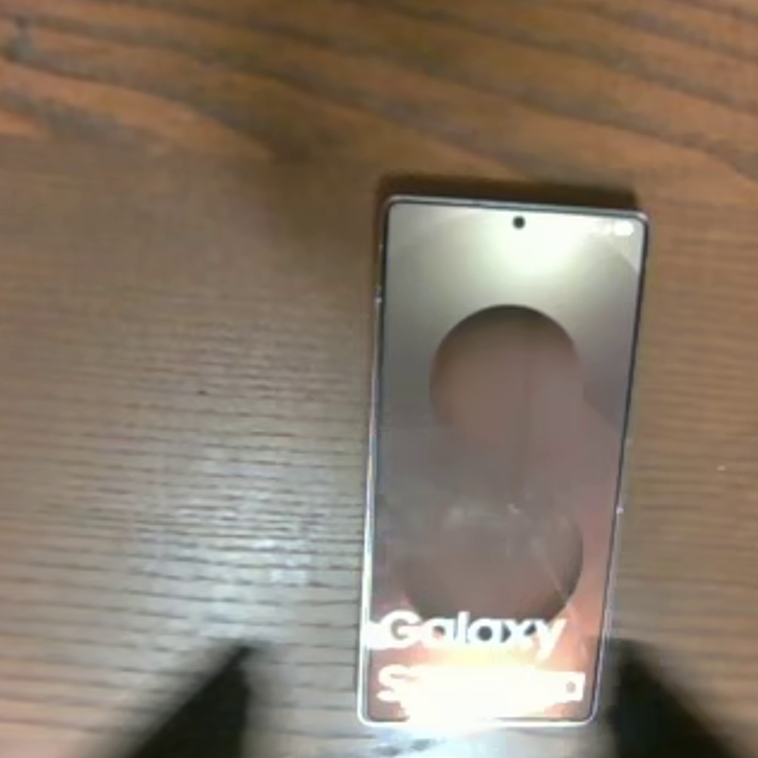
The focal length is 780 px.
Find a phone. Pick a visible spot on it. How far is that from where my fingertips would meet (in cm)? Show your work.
Where the fingertips would meet: pixel (427, 684), depth ~ 9.5 cm
Phone: pixel (512, 277), depth ~ 22.4 cm
Forward = object depth - fingertip depth = 22.4 - 9.5 = 12.9 cm
Right of the fingertips ~ 2.3 cm
Down from the fingertips ~ -7.1 cm
Straight-line distance = sqrt(forward**2 + right**2 + down**2) = sqrt(12.9**2 + 2.3**2 + (-7.1)**2) = 14.9 cm
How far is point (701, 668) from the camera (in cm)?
26.8
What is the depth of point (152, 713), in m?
0.247
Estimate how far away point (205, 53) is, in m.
0.212
